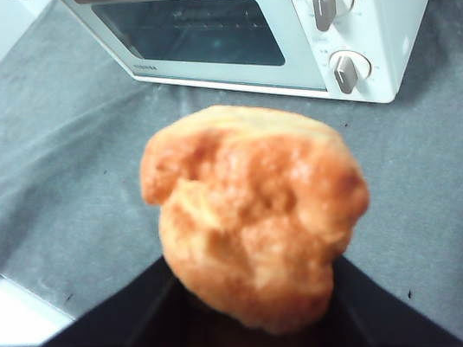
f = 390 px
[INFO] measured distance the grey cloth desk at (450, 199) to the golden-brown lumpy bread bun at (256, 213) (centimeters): 30.3
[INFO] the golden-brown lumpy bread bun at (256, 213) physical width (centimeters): 4.6
